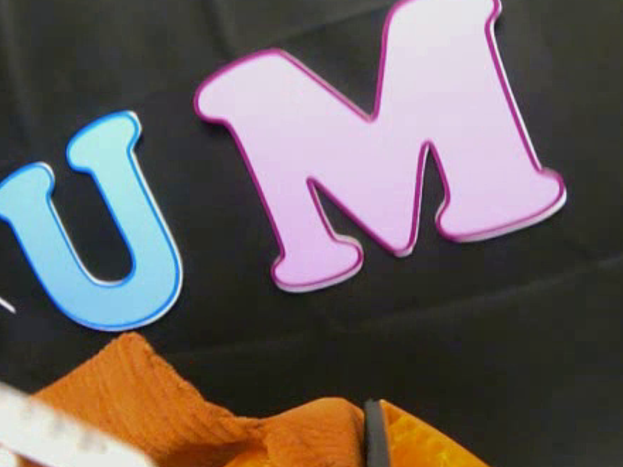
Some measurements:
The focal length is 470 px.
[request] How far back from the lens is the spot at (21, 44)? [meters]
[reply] approximately 0.513 m
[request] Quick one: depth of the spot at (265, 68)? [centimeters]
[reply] approximately 45.4 cm
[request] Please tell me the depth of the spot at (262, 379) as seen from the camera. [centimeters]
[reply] approximately 57.0 cm
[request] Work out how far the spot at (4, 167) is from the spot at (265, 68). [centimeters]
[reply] approximately 44.7 cm
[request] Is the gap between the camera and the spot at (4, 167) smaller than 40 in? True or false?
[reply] true
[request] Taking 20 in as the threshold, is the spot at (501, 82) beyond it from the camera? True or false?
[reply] false
